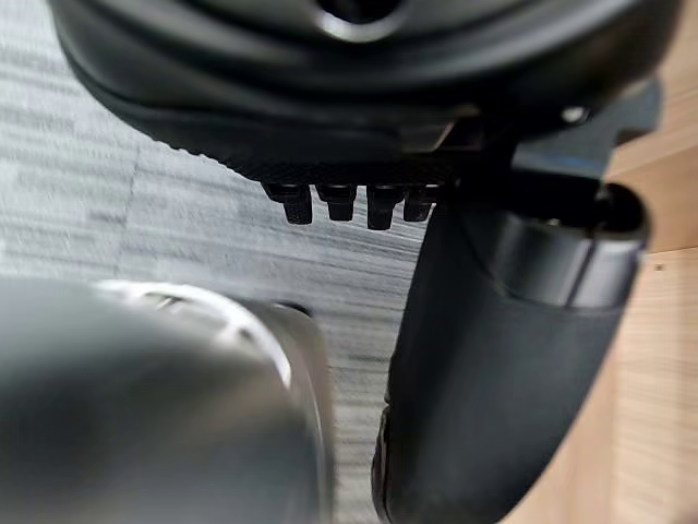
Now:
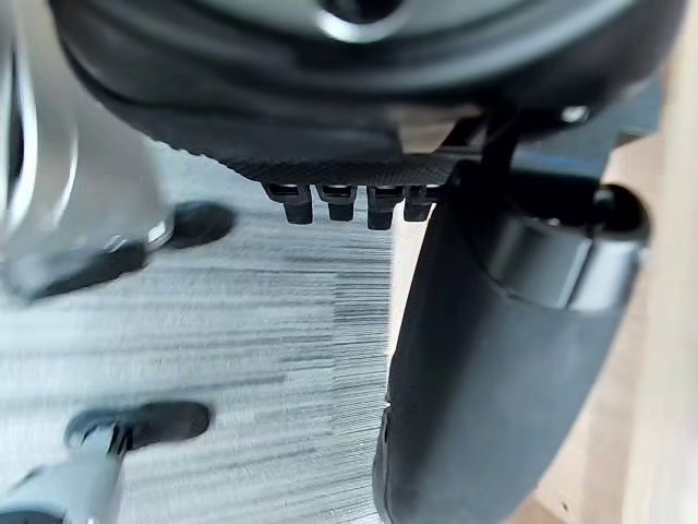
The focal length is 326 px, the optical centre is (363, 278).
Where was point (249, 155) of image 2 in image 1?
on the gripper
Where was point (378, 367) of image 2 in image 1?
hidden
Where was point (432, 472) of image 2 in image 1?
on the gripper
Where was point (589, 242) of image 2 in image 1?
on the gripper
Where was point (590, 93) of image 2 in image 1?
on the gripper
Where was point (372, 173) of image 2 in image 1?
on the gripper
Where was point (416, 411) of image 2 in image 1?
on the gripper
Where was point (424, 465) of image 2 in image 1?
on the gripper
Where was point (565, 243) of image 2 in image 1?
on the gripper
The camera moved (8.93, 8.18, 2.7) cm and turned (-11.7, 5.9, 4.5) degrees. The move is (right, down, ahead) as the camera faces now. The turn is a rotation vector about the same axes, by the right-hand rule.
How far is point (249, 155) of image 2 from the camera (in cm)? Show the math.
In image 1: it moves with the camera, so can't triangulate
Estimated depth ≈ 6.3 cm
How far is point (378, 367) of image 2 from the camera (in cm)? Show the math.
In image 1: hidden, so can't triangulate
Estimated depth ≈ 67.4 cm
